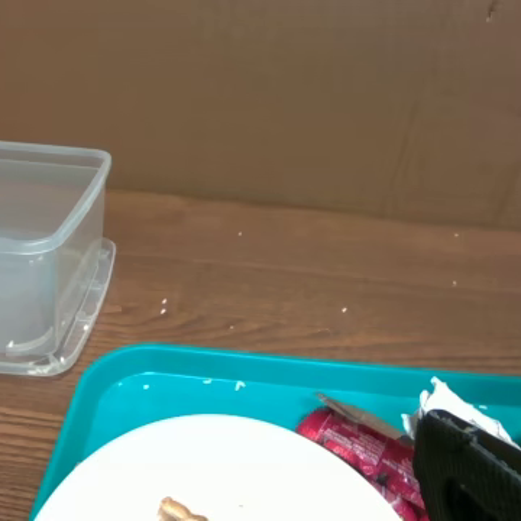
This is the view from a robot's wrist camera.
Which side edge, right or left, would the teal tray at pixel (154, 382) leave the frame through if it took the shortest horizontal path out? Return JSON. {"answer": "left"}
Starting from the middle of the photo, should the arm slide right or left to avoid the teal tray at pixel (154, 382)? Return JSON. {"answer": "right"}
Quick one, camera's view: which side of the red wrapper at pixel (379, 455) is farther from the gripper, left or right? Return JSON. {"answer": "right"}
